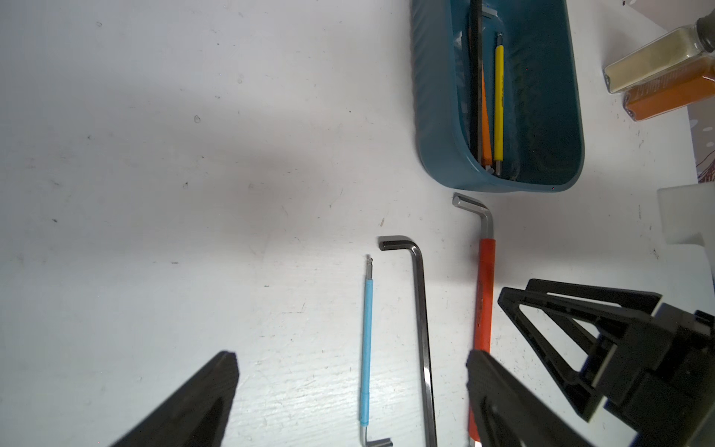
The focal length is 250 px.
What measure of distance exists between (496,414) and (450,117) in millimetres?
175

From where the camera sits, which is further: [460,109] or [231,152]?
[460,109]

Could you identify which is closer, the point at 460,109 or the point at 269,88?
the point at 269,88

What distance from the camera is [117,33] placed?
0.583ft

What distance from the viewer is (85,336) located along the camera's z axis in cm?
15.4

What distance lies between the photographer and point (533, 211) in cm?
30.8

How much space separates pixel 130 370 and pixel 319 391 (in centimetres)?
12.7

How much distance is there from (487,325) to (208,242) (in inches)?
10.37

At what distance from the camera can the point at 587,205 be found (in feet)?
1.145

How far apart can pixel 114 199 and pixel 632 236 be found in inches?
24.59

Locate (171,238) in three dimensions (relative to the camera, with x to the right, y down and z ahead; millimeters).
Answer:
(-127, 13, 175)

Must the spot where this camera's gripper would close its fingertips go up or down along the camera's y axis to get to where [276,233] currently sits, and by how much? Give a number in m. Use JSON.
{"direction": "up", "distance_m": 0.039}

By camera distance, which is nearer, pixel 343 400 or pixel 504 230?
pixel 343 400

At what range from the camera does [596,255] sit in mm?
343

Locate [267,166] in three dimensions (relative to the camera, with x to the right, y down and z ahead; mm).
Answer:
(-69, -39, 203)

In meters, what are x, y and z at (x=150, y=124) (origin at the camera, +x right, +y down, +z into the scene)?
(-0.145, -0.063, 0.178)

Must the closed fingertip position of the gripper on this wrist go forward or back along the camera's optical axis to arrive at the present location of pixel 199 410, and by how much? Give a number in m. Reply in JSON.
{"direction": "back", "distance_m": 0.023}

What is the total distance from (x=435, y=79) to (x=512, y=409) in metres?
0.217

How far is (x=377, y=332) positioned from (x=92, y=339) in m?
0.195

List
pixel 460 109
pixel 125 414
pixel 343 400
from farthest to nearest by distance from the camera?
pixel 460 109, pixel 343 400, pixel 125 414

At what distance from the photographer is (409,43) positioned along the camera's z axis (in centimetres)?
27.1

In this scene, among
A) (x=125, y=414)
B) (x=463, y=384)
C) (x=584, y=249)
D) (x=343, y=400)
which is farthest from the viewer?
(x=584, y=249)

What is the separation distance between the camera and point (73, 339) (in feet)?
0.498

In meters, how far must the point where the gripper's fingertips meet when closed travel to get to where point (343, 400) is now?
0.139

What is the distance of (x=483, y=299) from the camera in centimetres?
25.5

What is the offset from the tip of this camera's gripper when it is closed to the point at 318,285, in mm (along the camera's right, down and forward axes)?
(-29, 1, 111)

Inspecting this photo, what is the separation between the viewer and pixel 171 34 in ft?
0.623
